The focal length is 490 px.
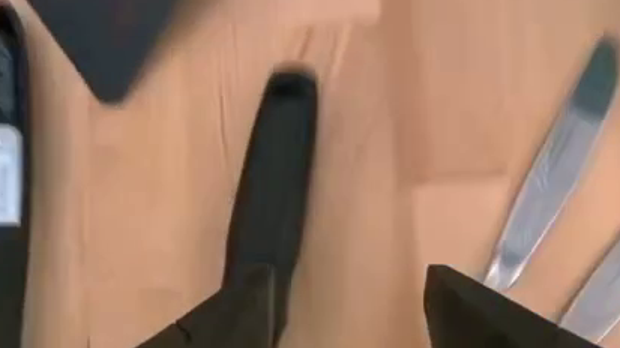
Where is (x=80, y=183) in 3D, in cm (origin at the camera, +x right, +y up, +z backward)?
(-10.5, -0.5, -22.2)

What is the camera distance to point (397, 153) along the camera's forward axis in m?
0.215

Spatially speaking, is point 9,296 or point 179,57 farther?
point 179,57

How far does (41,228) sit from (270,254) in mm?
109

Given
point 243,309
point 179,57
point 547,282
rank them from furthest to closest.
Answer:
point 179,57 → point 547,282 → point 243,309

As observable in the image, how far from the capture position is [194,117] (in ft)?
0.739

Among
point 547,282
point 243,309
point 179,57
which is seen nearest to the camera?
point 243,309

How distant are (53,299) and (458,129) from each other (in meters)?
0.193

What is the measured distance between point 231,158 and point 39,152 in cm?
9.0

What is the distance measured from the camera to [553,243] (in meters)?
0.202

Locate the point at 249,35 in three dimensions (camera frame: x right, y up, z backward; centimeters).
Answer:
(-2.8, 6.5, -23.2)

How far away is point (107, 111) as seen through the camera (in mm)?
229

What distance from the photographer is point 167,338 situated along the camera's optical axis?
0.068 metres

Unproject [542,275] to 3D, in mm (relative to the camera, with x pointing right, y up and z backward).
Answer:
(97, -42, -200)

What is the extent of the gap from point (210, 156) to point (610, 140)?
0.175 metres

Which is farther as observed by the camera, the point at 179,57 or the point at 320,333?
the point at 179,57

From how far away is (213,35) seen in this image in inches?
9.19

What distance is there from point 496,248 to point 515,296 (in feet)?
0.069

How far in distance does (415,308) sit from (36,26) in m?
0.222

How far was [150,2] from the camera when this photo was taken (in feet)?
0.748

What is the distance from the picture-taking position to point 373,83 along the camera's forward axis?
223 mm

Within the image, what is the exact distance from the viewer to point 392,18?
0.752 ft
